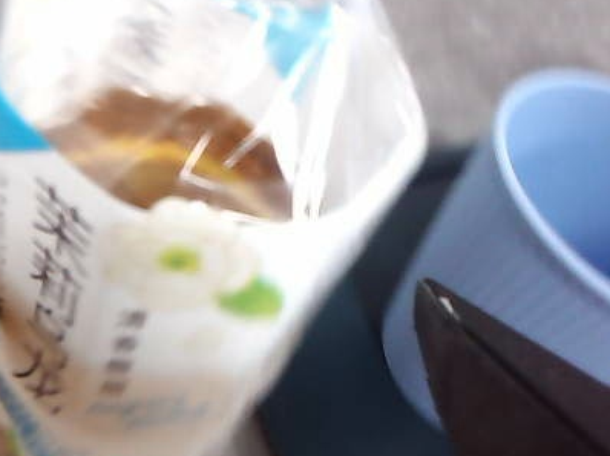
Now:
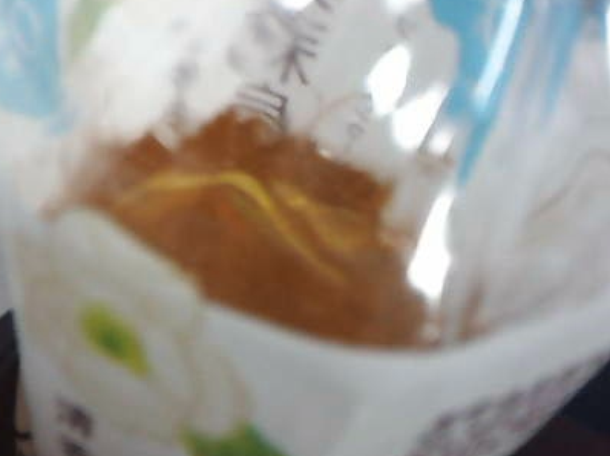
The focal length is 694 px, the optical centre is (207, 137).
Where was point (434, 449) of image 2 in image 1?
on the gripper
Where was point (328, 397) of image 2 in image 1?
moved
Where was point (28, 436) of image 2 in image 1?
on the gripper
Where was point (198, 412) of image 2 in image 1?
moved
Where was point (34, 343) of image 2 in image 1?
on the gripper
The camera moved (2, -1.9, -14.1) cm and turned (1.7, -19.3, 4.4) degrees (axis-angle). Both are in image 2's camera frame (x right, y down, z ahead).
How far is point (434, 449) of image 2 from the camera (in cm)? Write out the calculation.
Match in image 1: it moves with the camera, so can't triangulate
Depth ≈ 8.8 cm
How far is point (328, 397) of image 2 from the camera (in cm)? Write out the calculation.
Match in image 1: it moved, so can't triangulate
Depth ≈ 8.3 cm
